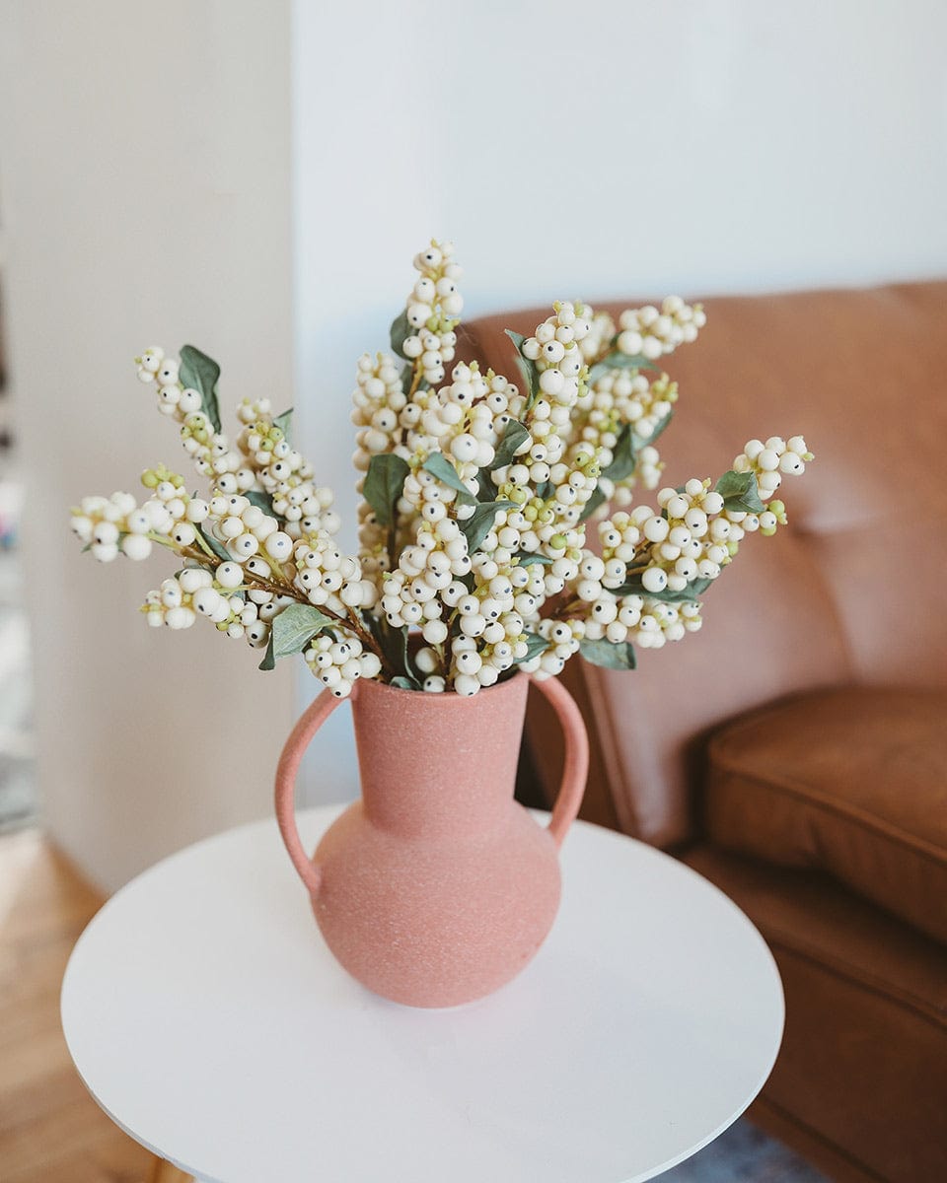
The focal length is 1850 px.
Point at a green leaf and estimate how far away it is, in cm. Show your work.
Position in the image: (201, 380)
Edges: (188, 345), (219, 430)
Size in pixels = √((219 − 188)² + (430 − 345)²) = 90 px
Physical size ≈ 5.6 cm
Distance from the camera = focal length × physical size ÷ size in pixels = 1850 × 5.6 ÷ 90 = 115.1 cm
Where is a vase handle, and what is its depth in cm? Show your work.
Position in the image: (288, 785)
Edges: (309, 893), (324, 690)
Size in pixels = √((324 − 309)² + (893 − 690)²) = 204 px
Physical size ≈ 13.1 cm
Distance from the camera = focal length × physical size ÷ size in pixels = 1850 × 13.1 ÷ 204 = 118.8 cm
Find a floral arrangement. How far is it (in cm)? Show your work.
Position in the image: (451, 508)
Edges: (84, 537), (800, 472)
Size in pixels = √((800 − 84)² + (537 − 472)²) = 719 px
Physical size ≈ 43.8 cm
Distance from the camera = focal length × physical size ÷ size in pixels = 1850 × 43.8 ÷ 719 = 112.7 cm
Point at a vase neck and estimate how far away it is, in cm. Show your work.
Position in the image: (437, 755)
Edges: (360, 770), (520, 738)
Size in pixels = √((520 − 360)² + (770 − 738)²) = 163 px
Physical size ≈ 10.3 cm
Distance from the camera = focal length × physical size ÷ size in pixels = 1850 × 10.3 ÷ 163 = 116.9 cm
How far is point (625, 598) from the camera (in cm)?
114.6
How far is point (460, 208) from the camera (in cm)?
155.0
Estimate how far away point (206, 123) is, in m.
1.515
